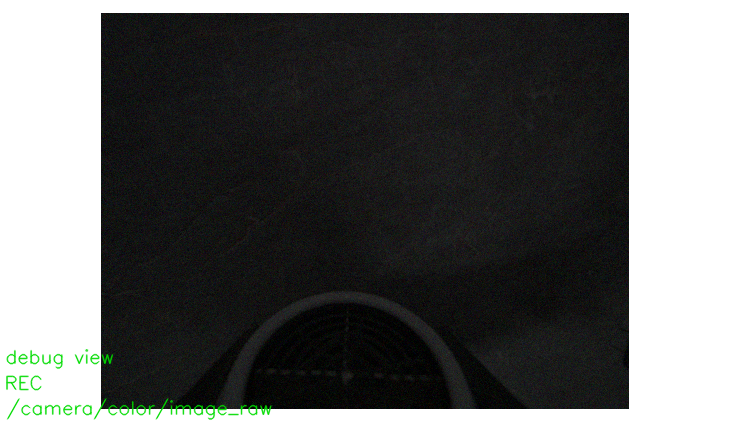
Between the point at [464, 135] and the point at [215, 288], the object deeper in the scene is the point at [464, 135].
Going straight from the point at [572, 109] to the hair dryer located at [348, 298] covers 0.196 m.
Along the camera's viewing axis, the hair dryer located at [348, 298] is 0.083 m out.
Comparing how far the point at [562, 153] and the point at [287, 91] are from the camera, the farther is the point at [562, 153].
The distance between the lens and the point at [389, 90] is 0.134 m.
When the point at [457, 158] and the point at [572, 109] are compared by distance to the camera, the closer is the point at [457, 158].
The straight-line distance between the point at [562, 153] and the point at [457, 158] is 0.080 m.
